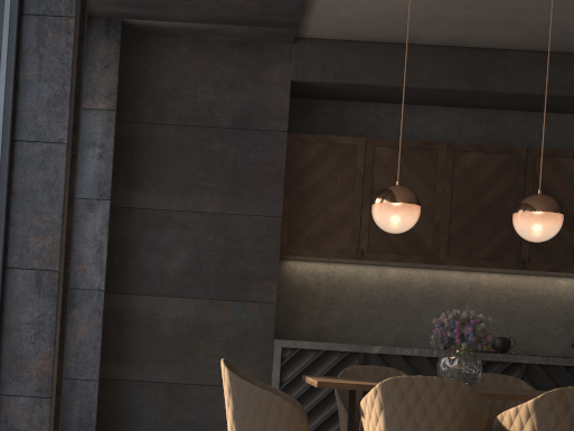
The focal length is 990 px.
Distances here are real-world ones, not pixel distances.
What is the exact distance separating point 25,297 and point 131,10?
260 cm

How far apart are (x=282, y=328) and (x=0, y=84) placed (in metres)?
3.41

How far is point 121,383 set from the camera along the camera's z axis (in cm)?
673

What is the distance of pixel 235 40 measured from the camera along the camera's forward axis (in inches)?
279

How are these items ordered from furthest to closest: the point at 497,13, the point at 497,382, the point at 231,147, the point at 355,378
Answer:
the point at 231,147, the point at 497,13, the point at 497,382, the point at 355,378

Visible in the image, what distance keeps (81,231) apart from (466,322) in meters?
2.77

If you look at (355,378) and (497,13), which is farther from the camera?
(497,13)

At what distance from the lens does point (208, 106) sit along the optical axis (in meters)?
7.01

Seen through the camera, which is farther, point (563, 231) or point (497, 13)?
point (563, 231)

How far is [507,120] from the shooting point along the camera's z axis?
765 cm

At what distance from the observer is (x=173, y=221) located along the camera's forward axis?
6896 mm

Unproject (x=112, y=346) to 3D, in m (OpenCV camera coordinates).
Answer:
(-1.21, 0.90, 6.76)

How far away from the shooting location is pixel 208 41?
7066 mm

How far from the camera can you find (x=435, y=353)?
6.80 m

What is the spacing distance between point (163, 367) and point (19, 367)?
231 cm

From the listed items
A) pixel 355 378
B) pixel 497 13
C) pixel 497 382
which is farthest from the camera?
pixel 497 13

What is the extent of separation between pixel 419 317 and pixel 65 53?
12.2 feet

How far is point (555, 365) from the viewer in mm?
6879

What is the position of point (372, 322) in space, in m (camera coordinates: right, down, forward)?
(0.63, 0.80, 7.40)

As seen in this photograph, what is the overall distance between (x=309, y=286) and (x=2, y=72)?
3410 millimetres

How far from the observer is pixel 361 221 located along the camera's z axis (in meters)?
7.13

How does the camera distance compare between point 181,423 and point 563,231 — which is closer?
point 181,423

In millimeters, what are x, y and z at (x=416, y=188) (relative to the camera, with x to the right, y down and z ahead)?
(908, -179, 7191)
